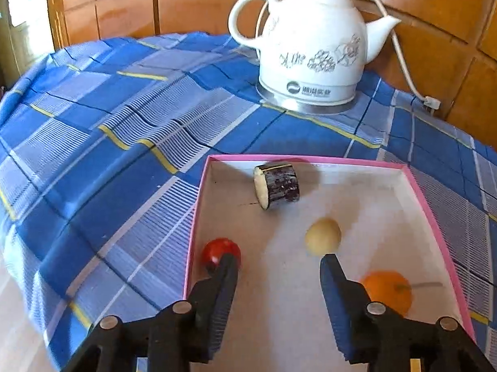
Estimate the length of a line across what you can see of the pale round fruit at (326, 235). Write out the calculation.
Actual size ≈ 2.8 cm
Opposite edges: (304, 241), (341, 232)
Apparent size = √((341 − 304)² + (241 − 232)²) = 38 px
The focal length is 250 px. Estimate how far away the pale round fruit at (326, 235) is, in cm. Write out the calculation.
Depth = focal length × actual size ÷ apparent size = 250 × 2.8 ÷ 38 = 18.4 cm
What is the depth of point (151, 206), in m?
0.202
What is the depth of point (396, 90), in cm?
42.9
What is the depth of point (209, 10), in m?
0.471
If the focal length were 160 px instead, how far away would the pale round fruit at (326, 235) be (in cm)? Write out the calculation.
Depth = focal length × actual size ÷ apparent size = 160 × 2.8 ÷ 38 = 11.8 cm
